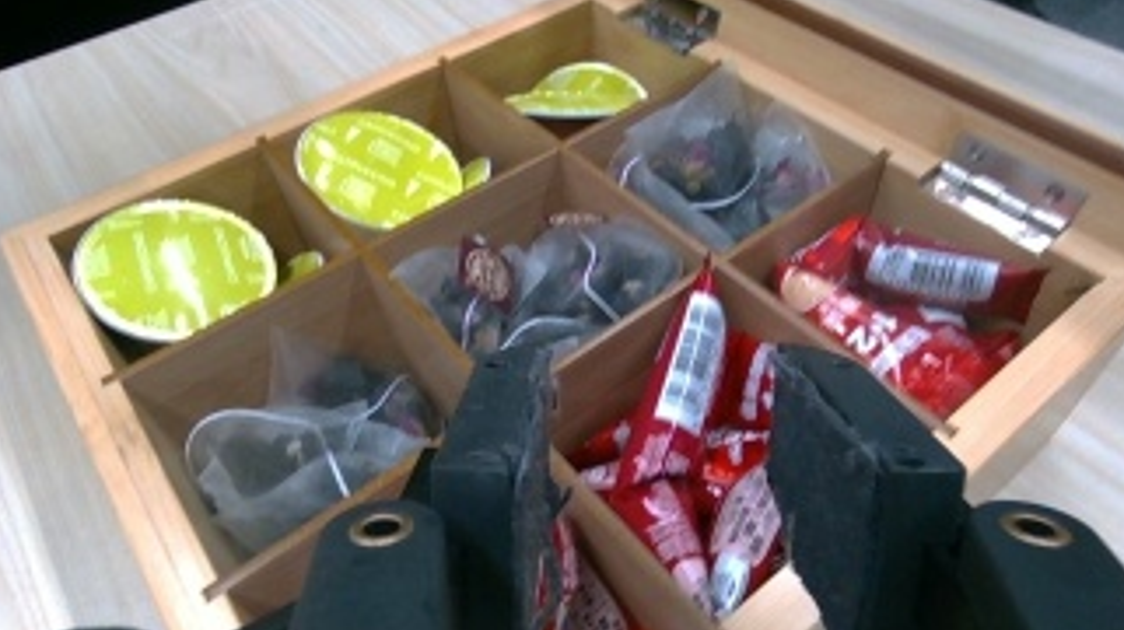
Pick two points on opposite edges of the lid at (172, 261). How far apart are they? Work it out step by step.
Real span ≈ 5.1 cm
Edges: (88, 304), (248, 224)
Apparent span = √((248 − 88)² + (304 − 224)²) = 179 px
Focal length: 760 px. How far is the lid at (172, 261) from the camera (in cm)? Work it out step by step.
Depth = focal length × real span / apparent span = 760 × 5.1 / 179 = 21.7 cm
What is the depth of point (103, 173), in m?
0.365
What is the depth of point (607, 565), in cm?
16.3
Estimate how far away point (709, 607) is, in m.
0.146
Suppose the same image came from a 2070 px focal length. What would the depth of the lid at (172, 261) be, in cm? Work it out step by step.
Depth = focal length × real span / apparent span = 2070 × 5.1 / 179 = 59.0 cm
